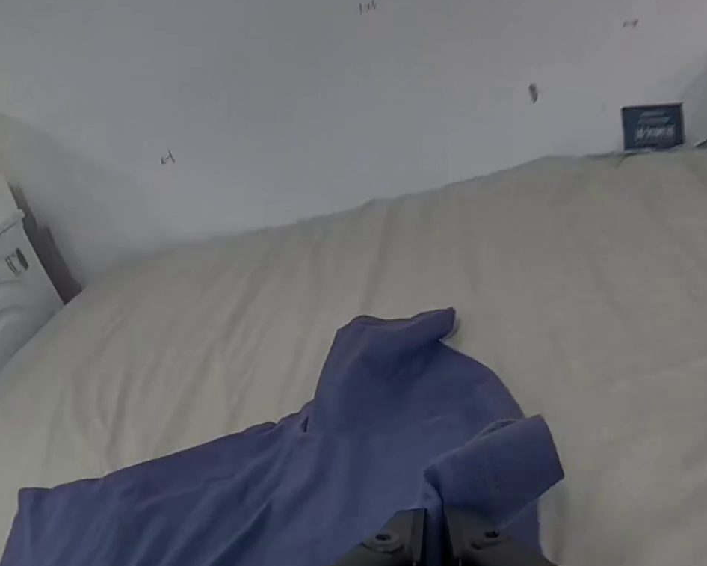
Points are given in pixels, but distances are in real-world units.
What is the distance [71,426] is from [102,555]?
0.294 m

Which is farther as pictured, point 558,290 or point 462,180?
point 462,180

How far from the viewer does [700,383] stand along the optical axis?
0.275m

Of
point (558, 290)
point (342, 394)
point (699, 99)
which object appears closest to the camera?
point (342, 394)

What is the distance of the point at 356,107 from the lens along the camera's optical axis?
99.2 centimetres

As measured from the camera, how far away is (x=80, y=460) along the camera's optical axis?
1.543 ft

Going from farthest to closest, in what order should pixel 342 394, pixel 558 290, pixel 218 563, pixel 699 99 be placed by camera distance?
1. pixel 699 99
2. pixel 558 290
3. pixel 342 394
4. pixel 218 563

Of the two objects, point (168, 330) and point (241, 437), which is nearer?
point (241, 437)

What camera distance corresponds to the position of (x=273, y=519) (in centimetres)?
31.3

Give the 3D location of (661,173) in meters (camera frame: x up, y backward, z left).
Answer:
(0.237, -0.673, -0.592)

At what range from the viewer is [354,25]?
35.43 inches

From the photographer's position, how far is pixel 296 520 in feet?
1.005

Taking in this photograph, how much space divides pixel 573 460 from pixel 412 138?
882mm

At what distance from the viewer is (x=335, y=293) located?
625 mm

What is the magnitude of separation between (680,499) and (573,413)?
11.7cm

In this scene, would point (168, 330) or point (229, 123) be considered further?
point (229, 123)

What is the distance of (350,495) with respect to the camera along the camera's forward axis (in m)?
0.310

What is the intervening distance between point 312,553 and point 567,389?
0.256 m

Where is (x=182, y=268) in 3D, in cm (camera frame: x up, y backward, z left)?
(4.2, -100.8, 42.1)

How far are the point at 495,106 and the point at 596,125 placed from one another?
0.260 meters

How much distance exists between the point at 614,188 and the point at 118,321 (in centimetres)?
102.4

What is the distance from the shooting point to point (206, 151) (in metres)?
1.108

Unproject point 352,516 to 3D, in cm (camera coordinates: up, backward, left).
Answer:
(-17.7, -29.5, 0.7)
